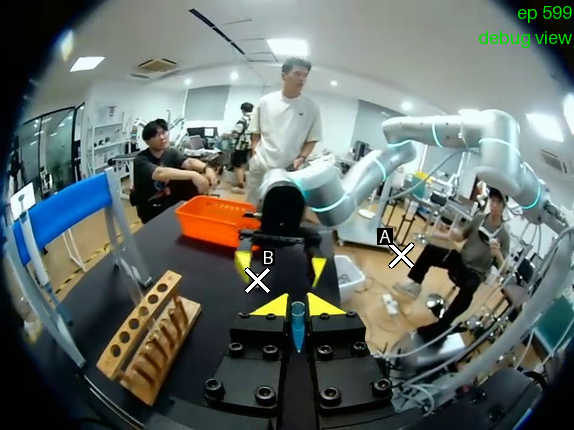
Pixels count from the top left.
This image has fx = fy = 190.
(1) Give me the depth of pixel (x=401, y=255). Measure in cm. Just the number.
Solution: 215
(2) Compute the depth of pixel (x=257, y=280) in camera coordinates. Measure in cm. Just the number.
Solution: 42
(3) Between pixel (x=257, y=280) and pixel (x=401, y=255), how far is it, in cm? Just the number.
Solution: 227
